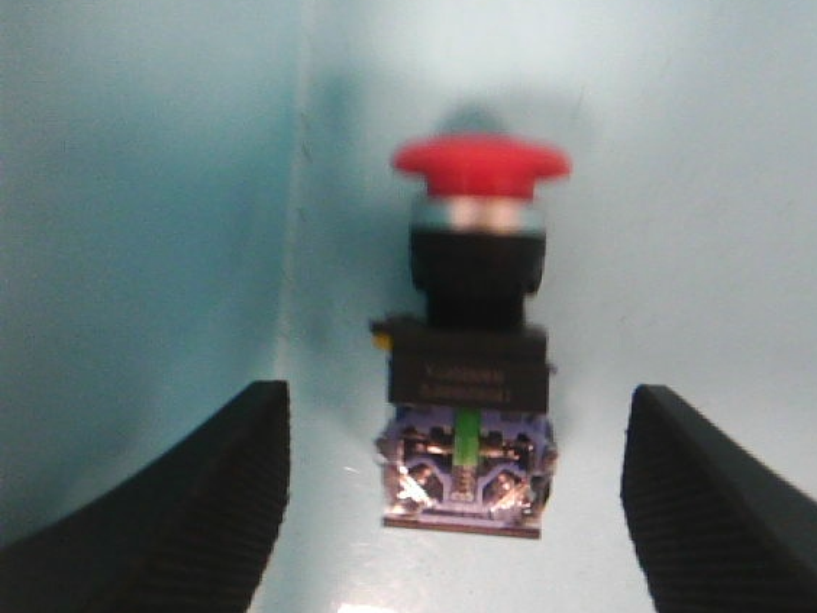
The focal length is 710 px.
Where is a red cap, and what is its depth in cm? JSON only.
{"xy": [461, 164], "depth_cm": 14.3}
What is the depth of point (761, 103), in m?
0.18
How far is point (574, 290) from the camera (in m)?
0.18
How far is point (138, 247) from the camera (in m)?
0.12
